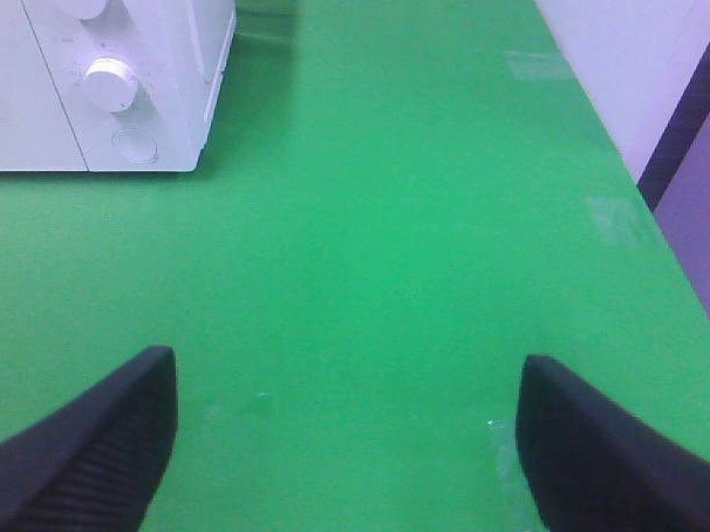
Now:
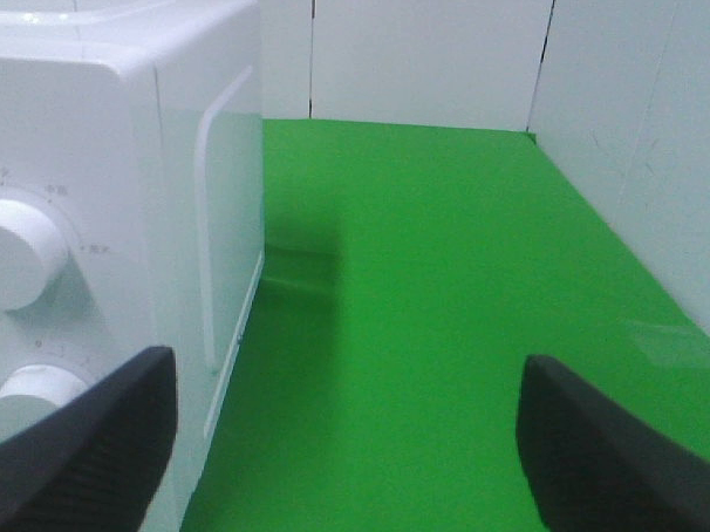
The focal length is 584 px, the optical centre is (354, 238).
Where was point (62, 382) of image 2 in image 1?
[120, 66]
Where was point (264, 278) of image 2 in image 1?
[238, 32]
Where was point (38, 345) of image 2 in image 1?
[102, 45]
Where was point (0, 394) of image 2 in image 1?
[88, 73]
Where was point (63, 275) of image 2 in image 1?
[111, 0]
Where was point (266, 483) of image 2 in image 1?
[246, 150]
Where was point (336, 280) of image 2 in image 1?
[293, 33]
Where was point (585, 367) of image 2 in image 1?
[467, 83]
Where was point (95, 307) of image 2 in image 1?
[131, 20]
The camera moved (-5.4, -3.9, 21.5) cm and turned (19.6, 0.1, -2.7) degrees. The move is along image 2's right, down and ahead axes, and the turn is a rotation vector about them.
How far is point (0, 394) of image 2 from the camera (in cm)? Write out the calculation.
Match in image 1: (88, 73)
Lens distortion: small
With the camera's turn undone = (88, 73) rotated by (-19.6, -0.1, 2.7) degrees = (100, 265)
Shift in y = 265 - 394 = -129 px
Pixels from centre = 265 - 238 = 27 px
Depth = (focal length × move down - pixels from centre × move ahead) / shift = (584 × (-3.9) - 27 × 21.5) / (-129) = (-2277.6 - 580.5) / (-129) = -2858.1 / (-129) = 22.2 cm
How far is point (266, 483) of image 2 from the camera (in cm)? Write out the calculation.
Match in image 1: (246, 150)
Lens distortion: small
With the camera's turn undone = (246, 150) rotated by (-19.6, -0.1, 2.7) degrees = (244, 347)
Shift in y = 347 - 483 = -136 px
Pixels from centre = 347 - 238 = 109 px
Depth = (focal length × move down - pixels from centre × move ahead) / shift = (584 × (-3.9) - 109 × 21.5) / (-136) = (-2277.6 - 2343.5) / (-136) = -4621.1 / (-136) = 34.0 cm
